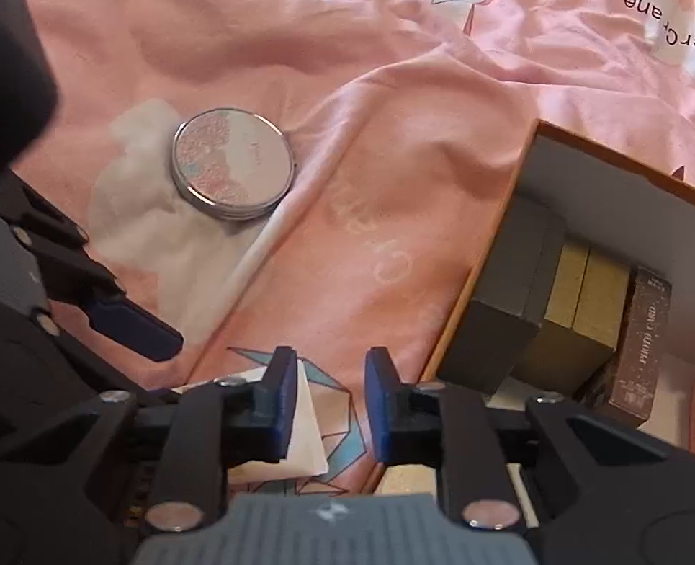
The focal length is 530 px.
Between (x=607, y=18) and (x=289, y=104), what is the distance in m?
0.386

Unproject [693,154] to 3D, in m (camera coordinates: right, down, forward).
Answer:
(0.266, -0.091, 0.345)

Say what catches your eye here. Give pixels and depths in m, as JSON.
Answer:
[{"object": "grey carton", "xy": [510, 317], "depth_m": 0.226}, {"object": "photo card pack", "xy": [643, 346], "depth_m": 0.241}]

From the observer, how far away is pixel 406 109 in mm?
331

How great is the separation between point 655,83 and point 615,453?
0.510m

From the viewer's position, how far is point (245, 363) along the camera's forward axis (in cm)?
27.1

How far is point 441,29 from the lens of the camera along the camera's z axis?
0.402 meters

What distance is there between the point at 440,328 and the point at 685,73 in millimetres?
446

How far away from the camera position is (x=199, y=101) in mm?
327

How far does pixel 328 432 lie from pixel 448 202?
0.517 feet

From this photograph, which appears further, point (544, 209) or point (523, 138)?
point (523, 138)

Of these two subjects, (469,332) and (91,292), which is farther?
(469,332)

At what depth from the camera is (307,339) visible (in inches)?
10.84

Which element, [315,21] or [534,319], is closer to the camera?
[534,319]

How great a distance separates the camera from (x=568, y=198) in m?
0.261

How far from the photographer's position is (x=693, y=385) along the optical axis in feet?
0.918

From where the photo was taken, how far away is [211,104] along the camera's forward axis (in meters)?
0.328

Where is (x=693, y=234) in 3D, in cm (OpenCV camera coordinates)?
(17.9, -2.1, 23.8)
